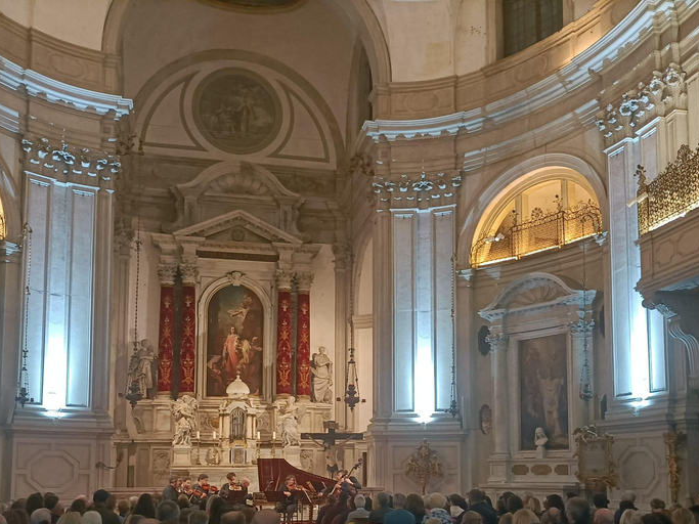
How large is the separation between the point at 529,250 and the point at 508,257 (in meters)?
0.60

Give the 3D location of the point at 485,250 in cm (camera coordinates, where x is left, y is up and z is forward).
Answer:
(-293, 25, 2242)

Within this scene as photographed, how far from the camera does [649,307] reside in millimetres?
15006

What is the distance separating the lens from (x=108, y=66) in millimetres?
22112

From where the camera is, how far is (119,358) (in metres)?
26.6

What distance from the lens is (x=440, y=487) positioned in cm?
2164

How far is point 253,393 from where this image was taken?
89.8 feet

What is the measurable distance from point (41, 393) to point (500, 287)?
375 inches

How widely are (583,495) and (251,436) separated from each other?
1006 centimetres

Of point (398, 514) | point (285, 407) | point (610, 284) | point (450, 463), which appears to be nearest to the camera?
point (398, 514)

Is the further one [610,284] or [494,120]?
[494,120]

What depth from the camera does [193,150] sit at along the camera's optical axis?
2867cm

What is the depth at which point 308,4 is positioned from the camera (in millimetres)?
28501

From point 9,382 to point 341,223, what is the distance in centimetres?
1181

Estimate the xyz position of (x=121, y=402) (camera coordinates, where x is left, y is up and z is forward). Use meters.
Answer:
(5.74, -3.54, 26.19)

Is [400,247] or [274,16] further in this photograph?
[274,16]

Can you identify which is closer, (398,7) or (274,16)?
(398,7)

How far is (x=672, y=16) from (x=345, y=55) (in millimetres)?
14019

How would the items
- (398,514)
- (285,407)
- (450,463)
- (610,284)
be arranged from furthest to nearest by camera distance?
1. (285,407)
2. (450,463)
3. (610,284)
4. (398,514)

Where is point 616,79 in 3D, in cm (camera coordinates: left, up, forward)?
(-475, 325, 1851)

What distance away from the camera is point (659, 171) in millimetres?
16810

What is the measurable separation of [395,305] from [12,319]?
26.0 ft

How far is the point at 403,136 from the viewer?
23265mm
